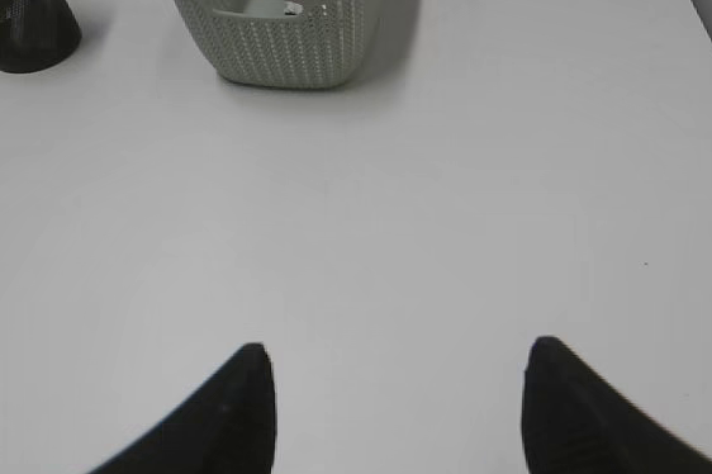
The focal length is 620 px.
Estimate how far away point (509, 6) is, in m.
0.553
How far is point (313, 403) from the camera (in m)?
0.347
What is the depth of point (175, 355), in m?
0.366
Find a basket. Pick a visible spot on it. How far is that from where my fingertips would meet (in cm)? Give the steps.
Where the fingertips would meet: at (401, 388), depth ≈ 12.1 cm
Basket: at (280, 34), depth ≈ 44.3 cm
Forward = object depth - fingertip depth = 44.3 - 12.1 = 32.2 cm
Right of the fingertips ≈ -8.9 cm
Down from the fingertips ≈ -18.3 cm
Distance = √(forward² + right² + down²) = √(32.2² + (-8.9)² + (-18.3)²) = 38.1 cm
